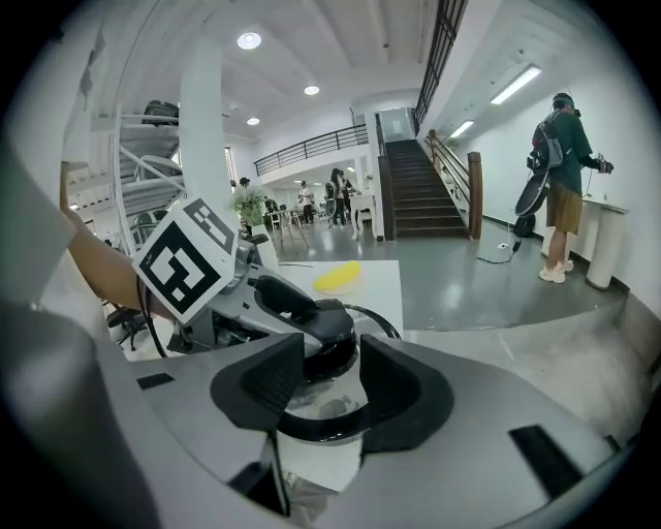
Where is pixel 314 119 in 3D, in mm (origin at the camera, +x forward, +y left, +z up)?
(5391, 774, 5998)

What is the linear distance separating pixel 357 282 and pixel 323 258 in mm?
1846

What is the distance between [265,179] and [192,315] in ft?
27.283

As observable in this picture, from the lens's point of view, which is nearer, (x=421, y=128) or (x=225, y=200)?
(x=225, y=200)

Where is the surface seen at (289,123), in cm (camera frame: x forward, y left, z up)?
(556.0, 190.4, 603.2)

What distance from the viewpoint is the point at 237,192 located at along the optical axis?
46.1 centimetres

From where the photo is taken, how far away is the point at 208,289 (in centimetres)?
9.4

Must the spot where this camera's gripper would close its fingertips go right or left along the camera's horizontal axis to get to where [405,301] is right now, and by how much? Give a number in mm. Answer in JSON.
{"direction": "right", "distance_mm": 571}

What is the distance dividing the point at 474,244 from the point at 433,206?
1128 mm

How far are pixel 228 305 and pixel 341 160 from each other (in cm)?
686.0

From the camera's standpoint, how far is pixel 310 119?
17.753 ft

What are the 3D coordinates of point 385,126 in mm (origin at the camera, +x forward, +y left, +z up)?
(5254, -2241, 5582)

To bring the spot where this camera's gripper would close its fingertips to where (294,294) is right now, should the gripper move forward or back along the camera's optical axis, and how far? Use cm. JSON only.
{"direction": "forward", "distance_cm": 10.6}

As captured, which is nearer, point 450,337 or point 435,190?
point 450,337

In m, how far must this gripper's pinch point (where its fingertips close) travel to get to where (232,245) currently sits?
0.113

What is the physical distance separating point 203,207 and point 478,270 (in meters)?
1.882

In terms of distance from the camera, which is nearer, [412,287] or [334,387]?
[334,387]

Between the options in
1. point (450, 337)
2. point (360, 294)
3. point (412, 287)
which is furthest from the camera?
point (412, 287)

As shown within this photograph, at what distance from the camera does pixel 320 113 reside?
5.246 metres

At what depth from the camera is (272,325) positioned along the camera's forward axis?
0.435 ft

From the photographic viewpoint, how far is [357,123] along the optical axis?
5.272 metres

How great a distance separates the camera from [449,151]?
7.583 ft

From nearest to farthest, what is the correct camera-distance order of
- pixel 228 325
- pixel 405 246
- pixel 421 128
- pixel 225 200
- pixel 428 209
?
pixel 228 325 → pixel 225 200 → pixel 405 246 → pixel 428 209 → pixel 421 128

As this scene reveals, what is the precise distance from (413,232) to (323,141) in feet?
19.147

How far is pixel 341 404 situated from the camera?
169 millimetres

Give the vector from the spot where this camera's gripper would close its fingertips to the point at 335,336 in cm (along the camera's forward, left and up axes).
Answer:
(6.6, -1.0, -3.8)

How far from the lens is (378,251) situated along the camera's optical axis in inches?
84.24
